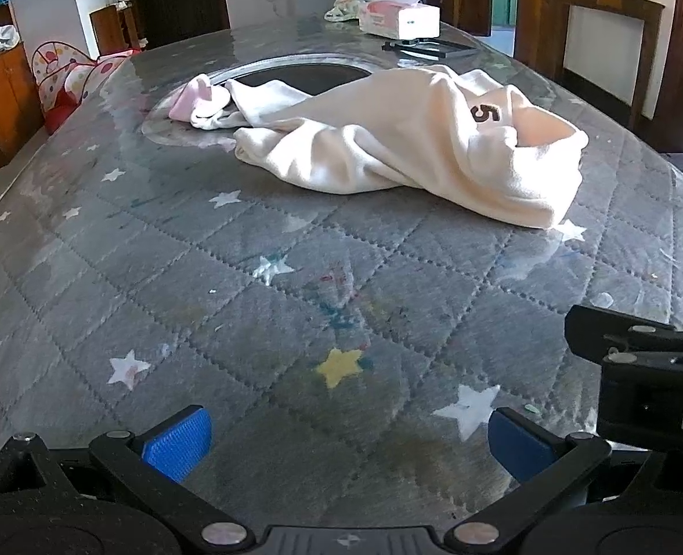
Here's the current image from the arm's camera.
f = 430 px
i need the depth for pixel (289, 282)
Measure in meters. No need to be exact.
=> It's about 0.22 m away.
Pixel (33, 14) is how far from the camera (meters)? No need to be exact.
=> Roughly 2.34 m.
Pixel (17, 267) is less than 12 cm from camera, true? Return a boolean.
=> false
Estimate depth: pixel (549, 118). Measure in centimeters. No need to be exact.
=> Somewhere near 24 cm.
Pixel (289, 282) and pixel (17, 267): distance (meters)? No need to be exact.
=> Roughly 0.23 m in a straight line.
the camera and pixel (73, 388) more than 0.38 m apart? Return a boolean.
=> false
